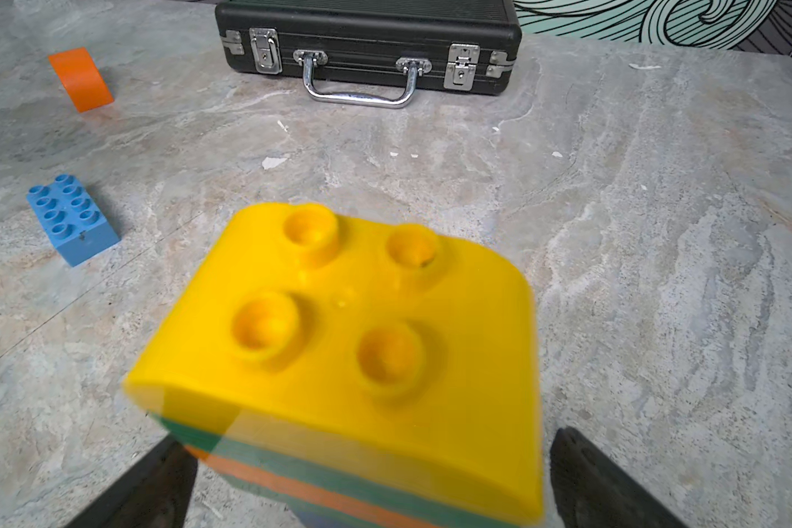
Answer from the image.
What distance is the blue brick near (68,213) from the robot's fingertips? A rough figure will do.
26 cm.
